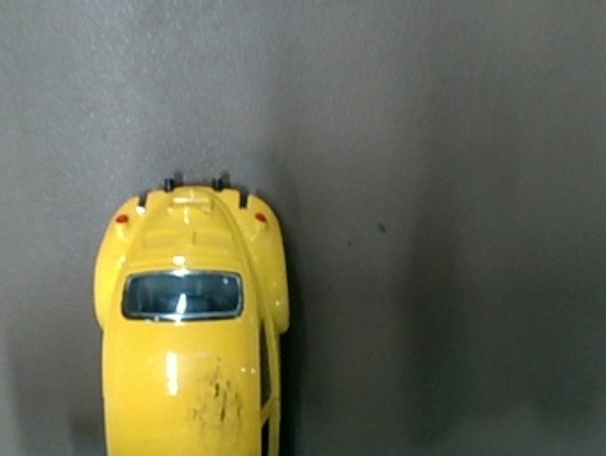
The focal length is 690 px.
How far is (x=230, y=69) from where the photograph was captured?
0.17 meters

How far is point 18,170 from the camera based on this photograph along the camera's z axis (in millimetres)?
170

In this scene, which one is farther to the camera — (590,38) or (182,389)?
(590,38)

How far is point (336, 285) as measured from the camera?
0.583 feet

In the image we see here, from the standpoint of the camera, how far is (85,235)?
173 mm

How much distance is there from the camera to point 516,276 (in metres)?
0.18

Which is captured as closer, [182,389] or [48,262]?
[182,389]

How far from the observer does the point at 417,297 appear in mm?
178

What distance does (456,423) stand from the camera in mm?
184

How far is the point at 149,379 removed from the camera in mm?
144

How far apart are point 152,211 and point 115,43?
0.141ft

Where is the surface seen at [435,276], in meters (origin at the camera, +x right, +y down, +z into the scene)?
(0.033, 0.012, 0.177)

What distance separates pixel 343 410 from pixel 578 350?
62 millimetres

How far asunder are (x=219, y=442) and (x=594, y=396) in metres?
0.10

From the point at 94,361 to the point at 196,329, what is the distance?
0.162 ft

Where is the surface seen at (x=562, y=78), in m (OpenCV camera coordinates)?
(0.061, -0.036, 0.169)

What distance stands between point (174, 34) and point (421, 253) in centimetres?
8.2

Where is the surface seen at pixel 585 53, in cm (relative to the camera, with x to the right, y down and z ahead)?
(6.6, -4.1, 16.8)

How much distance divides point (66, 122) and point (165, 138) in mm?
25

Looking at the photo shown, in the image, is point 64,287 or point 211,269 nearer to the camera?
point 211,269

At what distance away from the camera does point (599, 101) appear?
0.559 feet
